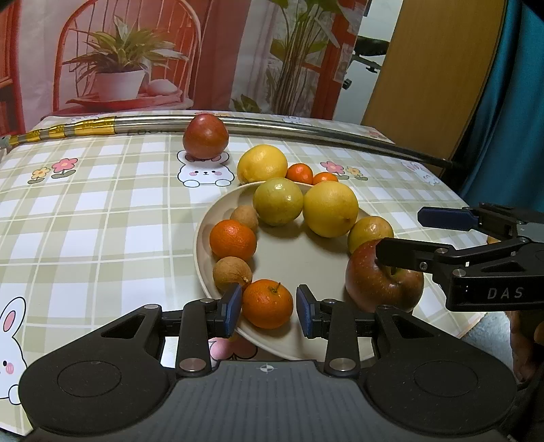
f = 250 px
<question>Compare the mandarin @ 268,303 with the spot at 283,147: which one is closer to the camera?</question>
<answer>The mandarin @ 268,303</answer>
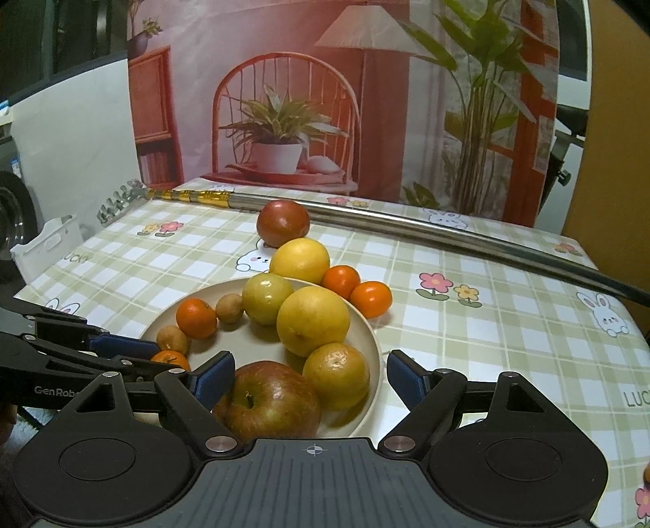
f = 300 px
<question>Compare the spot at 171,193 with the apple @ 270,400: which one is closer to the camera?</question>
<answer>The apple @ 270,400</answer>
